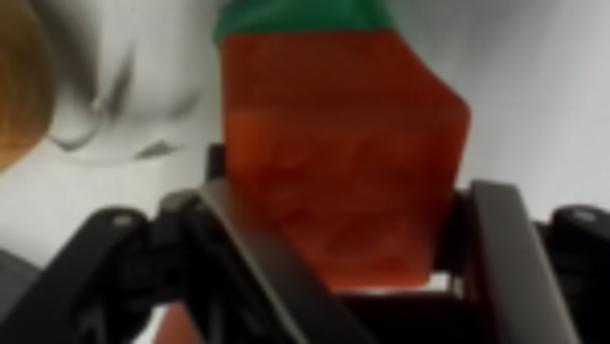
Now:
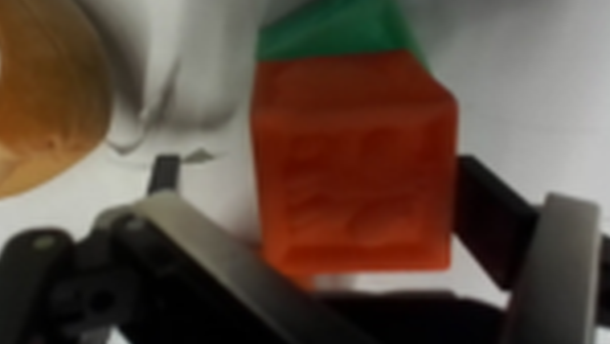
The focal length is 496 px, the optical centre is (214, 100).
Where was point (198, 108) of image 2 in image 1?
[157, 96]
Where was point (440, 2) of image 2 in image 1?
out of view
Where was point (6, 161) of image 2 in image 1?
out of view
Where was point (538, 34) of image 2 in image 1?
[522, 7]
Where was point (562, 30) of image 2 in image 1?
[548, 2]
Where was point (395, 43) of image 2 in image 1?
[367, 18]
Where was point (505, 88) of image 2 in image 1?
[488, 66]
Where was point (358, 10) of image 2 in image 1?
out of view
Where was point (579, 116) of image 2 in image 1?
[565, 95]
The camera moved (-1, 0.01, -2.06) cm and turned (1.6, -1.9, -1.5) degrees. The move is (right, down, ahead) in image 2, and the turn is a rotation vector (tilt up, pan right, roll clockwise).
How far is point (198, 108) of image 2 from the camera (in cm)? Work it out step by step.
Match in image 1: (157, 96)
Lens distortion: small
Without the rotation = (157, 96) rotated by (-1.6, 1.9, 1.5) degrees = (174, 109)
Disparity in x = 174 − 198 = -24 px
Pixels from centre = 174 − 214 = -40 px
Depth = (focal length × move right − pixels from centre × move ahead) / disparity = (496 × (-1) − (-40) × (-2.06)) / (-24) = (-496 − 82.4) / (-24) = -578.4 / (-24) = 24.1 cm
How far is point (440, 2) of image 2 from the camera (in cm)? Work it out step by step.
Match in image 1: out of view, so can't triangulate
Depth by eye ≈ 22.1 cm
